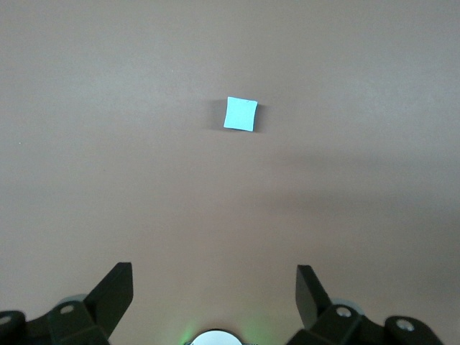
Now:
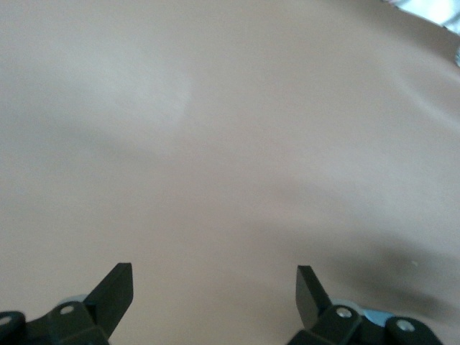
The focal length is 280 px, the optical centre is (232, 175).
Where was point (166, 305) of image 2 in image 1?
[310, 218]
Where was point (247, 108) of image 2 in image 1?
[328, 40]
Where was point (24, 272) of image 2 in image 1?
[192, 233]
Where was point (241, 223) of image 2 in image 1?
[349, 134]
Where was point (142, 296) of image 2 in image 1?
[290, 218]
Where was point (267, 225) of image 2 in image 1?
[370, 127]
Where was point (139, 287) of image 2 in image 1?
[285, 212]
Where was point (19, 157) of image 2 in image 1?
[160, 146]
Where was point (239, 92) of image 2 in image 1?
[318, 30]
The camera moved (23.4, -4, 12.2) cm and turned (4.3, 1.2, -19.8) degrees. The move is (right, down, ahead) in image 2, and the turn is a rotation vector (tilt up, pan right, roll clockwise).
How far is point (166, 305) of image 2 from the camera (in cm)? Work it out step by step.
Same point in image 1: (310, 218)
Lens distortion: small
Corrected for the turn = (310, 218) rotated by (-4.3, -1.2, 19.8) degrees = (282, 262)
Shift in x = 282 - 166 = 116 px
Pixels from centre = 282 - 232 = 50 px
Depth = (focal length * move right - pixels from centre * move ahead) / shift = (280 * 23.4 - 50 * 12.2) / 116 = (6552 - 610) / 116 = 5942 / 116 = 51.2 cm
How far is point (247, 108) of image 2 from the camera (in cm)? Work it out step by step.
Same point in image 1: (328, 40)
Lens distortion: small
Corrected for the turn = (328, 40) rotated by (-4.3, -1.2, 19.8) degrees = (354, 103)
Shift in x = 354 - 247 = 107 px
Pixels from centre = 354 - 232 = 122 px
Depth = (focal length * move right - pixels from centre * move ahead) / shift = (280 * 23.4 - 122 * 12.2) / 107 = (6552 - 1488.4) / 107 = 5063.6 / 107 = 47.3 cm
